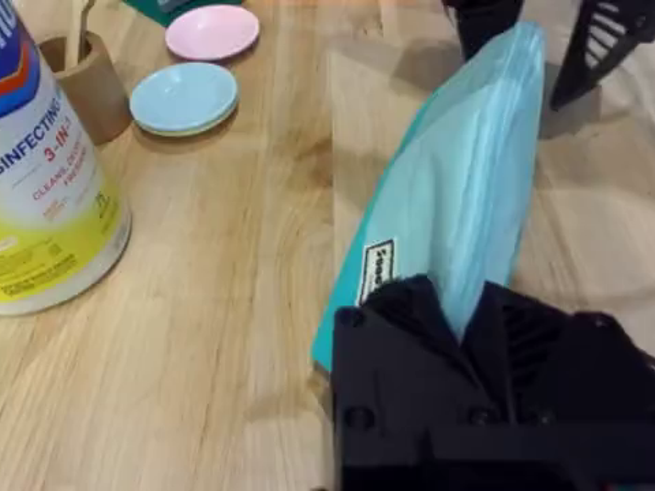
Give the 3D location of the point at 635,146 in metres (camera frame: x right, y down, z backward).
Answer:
(0.207, -0.066, -0.335)

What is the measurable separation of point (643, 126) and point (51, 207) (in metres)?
0.374

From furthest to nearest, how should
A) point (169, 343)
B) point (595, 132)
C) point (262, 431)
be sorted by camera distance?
point (595, 132), point (169, 343), point (262, 431)

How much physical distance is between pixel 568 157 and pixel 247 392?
25.4 cm

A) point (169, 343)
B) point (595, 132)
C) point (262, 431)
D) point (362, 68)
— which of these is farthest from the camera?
point (362, 68)

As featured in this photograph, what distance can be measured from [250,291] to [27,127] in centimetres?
13.4

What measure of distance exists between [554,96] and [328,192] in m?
0.161

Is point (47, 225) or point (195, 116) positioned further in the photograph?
point (195, 116)

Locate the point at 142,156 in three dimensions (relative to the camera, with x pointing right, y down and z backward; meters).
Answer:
(-0.131, -0.063, -0.353)

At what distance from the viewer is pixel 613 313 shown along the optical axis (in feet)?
0.867

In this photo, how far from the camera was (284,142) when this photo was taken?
13.90 inches

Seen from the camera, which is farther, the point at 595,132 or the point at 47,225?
the point at 595,132

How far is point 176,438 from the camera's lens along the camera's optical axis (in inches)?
9.32

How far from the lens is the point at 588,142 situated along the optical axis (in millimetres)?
339

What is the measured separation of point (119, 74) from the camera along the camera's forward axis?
412mm

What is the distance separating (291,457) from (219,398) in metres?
0.047

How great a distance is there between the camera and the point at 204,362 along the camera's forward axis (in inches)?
10.18

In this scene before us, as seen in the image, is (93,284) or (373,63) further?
(373,63)

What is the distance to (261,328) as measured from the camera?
0.881 feet

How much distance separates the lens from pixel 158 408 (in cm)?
24.6

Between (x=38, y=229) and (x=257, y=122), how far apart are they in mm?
176

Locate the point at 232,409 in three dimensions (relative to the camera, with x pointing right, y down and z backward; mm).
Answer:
(-47, 81, -243)

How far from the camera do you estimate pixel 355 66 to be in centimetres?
40.2
